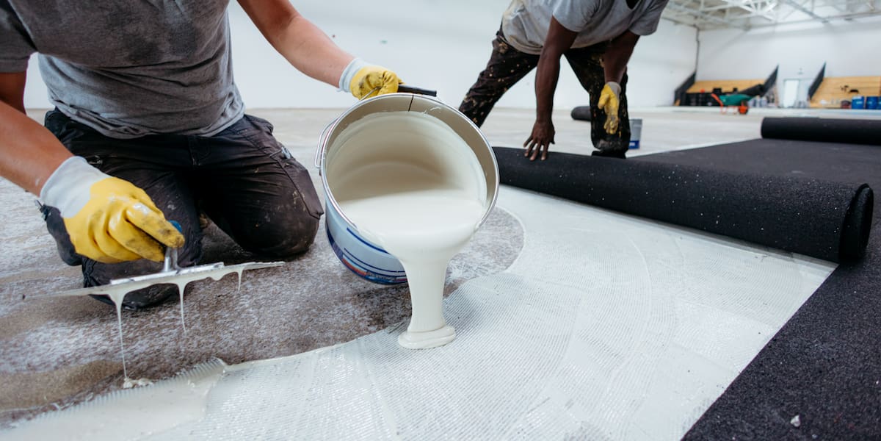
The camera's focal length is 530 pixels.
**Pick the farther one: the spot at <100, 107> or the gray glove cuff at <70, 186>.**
The spot at <100, 107>

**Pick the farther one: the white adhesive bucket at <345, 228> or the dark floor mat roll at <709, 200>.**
The dark floor mat roll

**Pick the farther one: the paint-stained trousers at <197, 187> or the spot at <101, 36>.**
The paint-stained trousers at <197, 187>

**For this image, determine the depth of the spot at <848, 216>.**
110.9 cm

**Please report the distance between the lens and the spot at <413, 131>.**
107.8 cm

